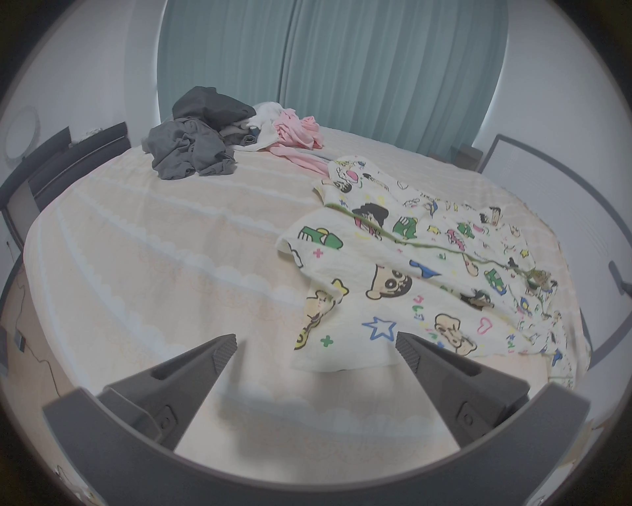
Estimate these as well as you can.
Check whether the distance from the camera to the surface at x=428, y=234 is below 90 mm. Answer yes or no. no
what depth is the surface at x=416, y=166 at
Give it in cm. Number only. 64.7
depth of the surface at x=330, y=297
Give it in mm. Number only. 134
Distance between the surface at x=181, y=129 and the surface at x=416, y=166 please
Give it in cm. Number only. 84.4
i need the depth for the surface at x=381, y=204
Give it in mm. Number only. 265
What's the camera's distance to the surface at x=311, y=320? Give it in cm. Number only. 12.4
